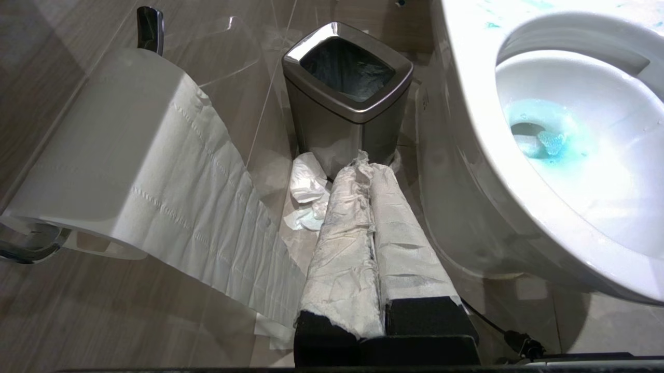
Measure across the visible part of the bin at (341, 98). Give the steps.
Actual size ≈ 24.1 cm
Opposite edges: (291, 109), (409, 84)
Size in pixels = √((409 − 291)² + (109 − 84)²) = 121 px
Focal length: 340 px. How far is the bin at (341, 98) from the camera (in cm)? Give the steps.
Depth = focal length × actual size / size in pixels = 340 × 24.1 / 121 = 67.7 cm
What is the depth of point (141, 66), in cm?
17.3
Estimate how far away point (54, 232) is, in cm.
14.5
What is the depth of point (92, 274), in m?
0.253
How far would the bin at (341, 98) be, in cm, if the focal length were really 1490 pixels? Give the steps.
Depth = focal length × actual size / size in pixels = 1490 × 24.1 / 121 = 296.8 cm
